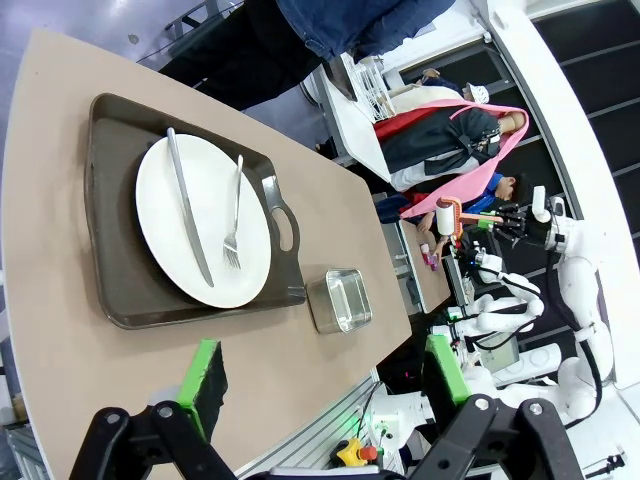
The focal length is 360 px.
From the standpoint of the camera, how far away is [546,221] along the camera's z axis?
2.380 feet

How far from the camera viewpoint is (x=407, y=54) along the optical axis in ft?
15.473

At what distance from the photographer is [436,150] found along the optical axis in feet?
6.421

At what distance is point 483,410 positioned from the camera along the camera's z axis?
0.089 meters

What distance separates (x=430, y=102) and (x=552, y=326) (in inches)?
110.69

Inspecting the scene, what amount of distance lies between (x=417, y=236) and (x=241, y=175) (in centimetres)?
203.6

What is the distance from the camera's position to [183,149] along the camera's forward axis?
1.573ft

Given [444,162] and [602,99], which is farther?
[602,99]

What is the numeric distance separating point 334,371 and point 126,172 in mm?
522

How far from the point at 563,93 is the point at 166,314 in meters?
4.808

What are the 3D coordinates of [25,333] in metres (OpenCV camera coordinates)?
(-0.260, 0.078, 0.240)

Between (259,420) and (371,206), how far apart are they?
944 mm

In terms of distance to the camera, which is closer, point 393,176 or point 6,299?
point 6,299

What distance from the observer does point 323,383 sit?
0.639 m

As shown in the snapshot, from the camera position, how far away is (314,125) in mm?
3367

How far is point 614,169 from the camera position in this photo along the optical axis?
318.2 cm

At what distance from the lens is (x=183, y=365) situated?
15.46 inches

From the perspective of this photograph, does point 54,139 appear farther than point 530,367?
No

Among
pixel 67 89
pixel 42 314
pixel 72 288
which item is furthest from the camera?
pixel 67 89

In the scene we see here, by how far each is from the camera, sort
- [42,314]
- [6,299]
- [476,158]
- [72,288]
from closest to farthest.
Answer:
[6,299], [42,314], [72,288], [476,158]

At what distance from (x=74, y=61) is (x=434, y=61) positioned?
17.444ft

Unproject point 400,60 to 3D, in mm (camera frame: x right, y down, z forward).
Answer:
(1194, -2714, 4775)

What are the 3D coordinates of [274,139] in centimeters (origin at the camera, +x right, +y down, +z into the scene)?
(-10.0, -23.7, 78.5)
